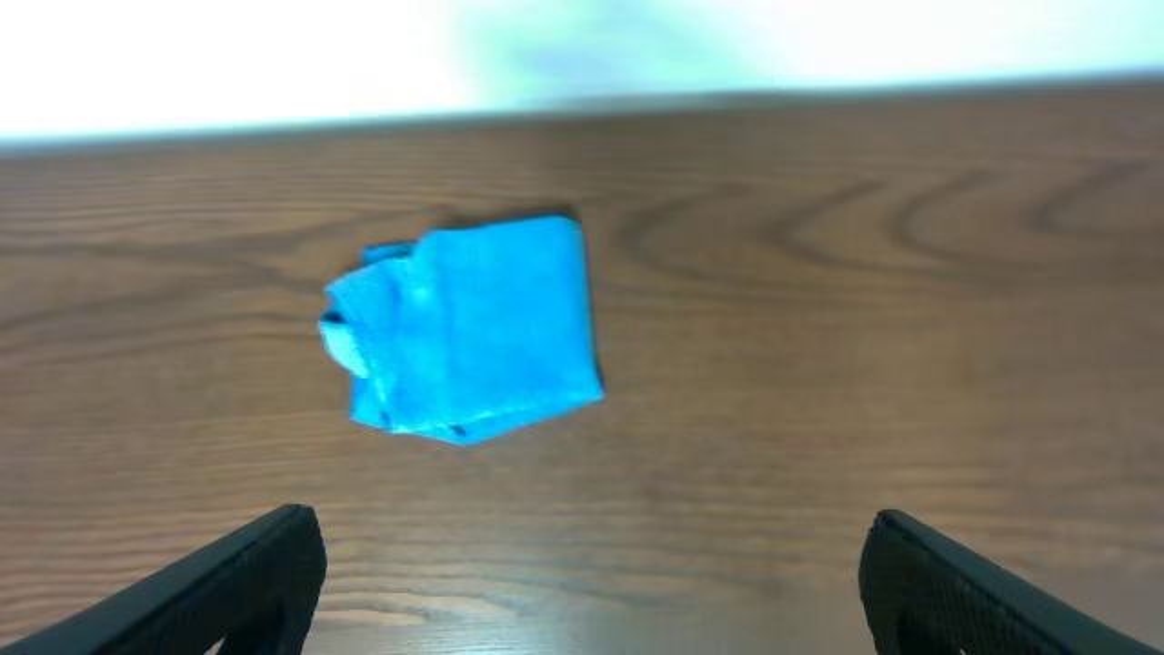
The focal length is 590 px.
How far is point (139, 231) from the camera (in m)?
0.443
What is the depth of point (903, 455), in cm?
40.6
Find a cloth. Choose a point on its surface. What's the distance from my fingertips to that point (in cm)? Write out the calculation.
Where the fingertips would meet: pixel (581, 537), depth: about 9.5 cm
Cloth: pixel (455, 324), depth: about 38.8 cm
Ahead = object depth - fingertip depth = 38.8 - 9.5 = 29.3 cm
Right of the fingertips: about -8.6 cm
Down from the fingertips: about -3.6 cm
Distance = sqrt(ahead^2 + right^2 + down^2) = sqrt(29.3^2 + (-8.6)^2 + (-3.6)^2) = 30.7 cm
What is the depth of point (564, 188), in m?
0.448
